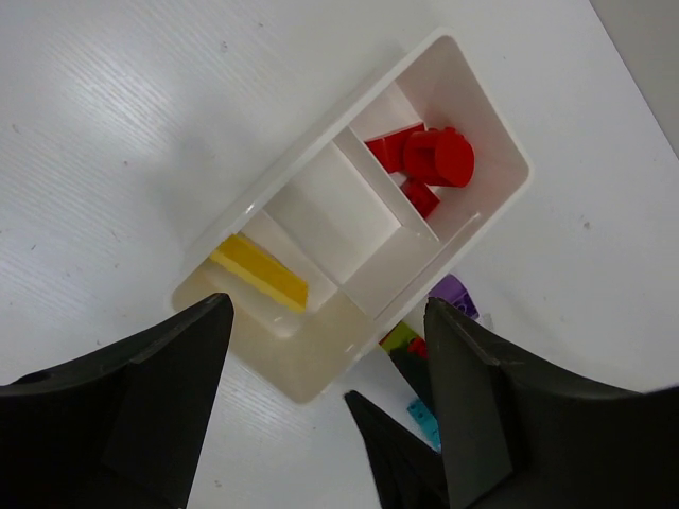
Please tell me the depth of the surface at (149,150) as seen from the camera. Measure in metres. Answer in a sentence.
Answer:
From the viewpoint of this photo, the surface at (149,150) is 0.32 metres away.
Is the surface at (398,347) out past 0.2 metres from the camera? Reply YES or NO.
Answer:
YES
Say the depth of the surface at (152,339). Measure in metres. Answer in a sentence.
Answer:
In this image, the depth of the surface at (152,339) is roughly 0.10 metres.
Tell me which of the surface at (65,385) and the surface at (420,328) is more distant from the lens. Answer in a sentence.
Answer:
For the surface at (65,385) versus the surface at (420,328), the deeper object is the surface at (420,328).
